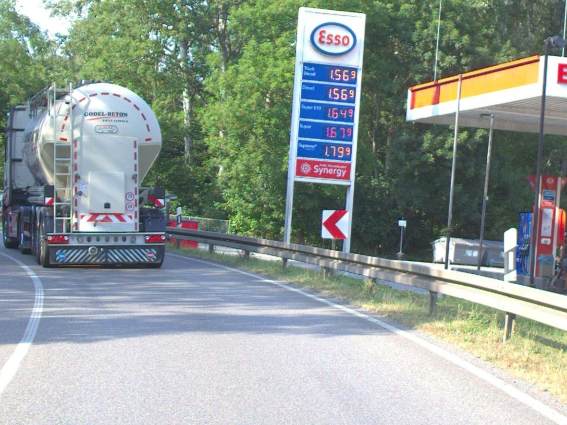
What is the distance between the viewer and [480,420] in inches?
451

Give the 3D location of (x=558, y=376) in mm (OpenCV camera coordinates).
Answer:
(2355, 1397, 14048)

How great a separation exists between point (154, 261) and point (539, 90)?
1078cm

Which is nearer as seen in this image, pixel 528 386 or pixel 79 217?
pixel 528 386

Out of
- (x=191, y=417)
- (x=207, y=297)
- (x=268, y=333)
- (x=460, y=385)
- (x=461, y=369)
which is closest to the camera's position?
(x=191, y=417)

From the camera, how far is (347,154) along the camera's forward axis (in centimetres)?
4332

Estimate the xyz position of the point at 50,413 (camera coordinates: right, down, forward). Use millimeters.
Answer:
(-1654, 1416, 11702)

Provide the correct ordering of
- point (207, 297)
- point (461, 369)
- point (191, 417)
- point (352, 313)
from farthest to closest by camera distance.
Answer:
point (207, 297)
point (352, 313)
point (461, 369)
point (191, 417)

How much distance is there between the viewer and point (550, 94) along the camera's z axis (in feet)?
124

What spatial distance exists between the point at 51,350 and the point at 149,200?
17030 millimetres

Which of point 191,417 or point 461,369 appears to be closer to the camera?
point 191,417

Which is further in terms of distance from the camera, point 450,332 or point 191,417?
point 450,332

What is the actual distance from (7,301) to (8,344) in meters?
6.66

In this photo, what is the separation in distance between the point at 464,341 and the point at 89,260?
16.8 meters

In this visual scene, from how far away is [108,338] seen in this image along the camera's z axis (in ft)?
58.2

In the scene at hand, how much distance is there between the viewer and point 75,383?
1349cm

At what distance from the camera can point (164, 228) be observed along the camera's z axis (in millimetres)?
33295

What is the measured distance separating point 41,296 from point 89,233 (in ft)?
28.3

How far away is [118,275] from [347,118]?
14.0 m

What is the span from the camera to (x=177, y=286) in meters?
27.7

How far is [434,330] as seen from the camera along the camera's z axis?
62.6ft

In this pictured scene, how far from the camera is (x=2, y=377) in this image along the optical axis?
46.1 ft

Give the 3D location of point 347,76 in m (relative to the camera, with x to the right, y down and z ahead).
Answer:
(1.69, -3.56, 43.29)
